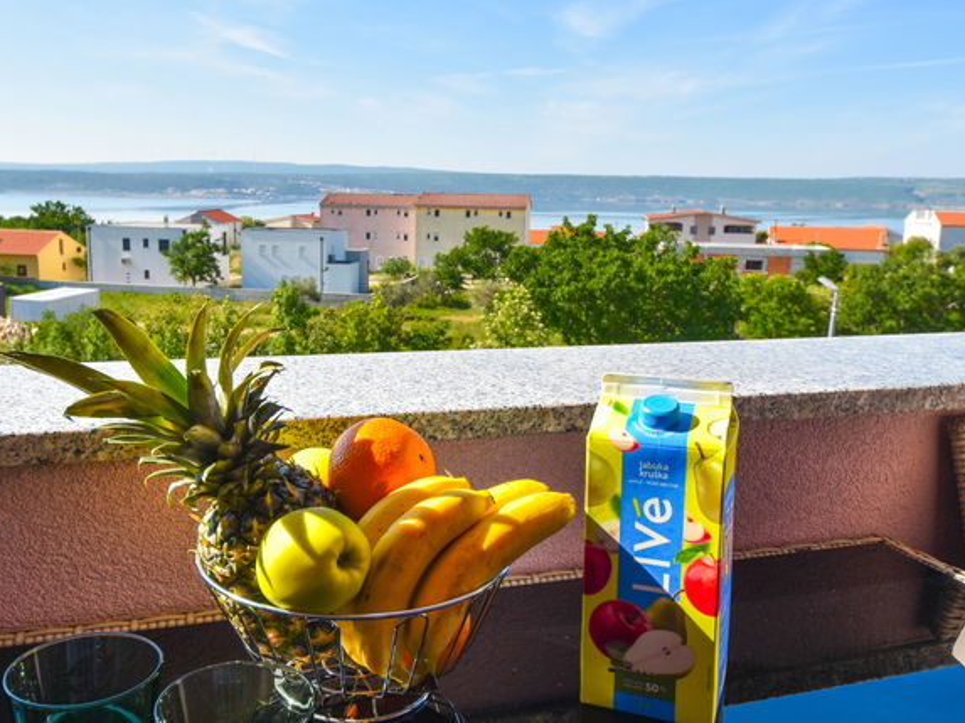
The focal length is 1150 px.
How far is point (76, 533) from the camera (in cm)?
105.9
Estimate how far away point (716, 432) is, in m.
0.83
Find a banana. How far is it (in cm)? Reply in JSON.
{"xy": [405, 573], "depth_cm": 78.4}
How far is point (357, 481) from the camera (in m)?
0.88
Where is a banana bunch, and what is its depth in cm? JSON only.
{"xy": [440, 565], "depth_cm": 80.2}
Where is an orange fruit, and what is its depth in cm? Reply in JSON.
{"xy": [376, 462], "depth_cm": 87.9}
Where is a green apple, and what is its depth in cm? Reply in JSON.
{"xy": [312, 560], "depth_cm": 73.7}
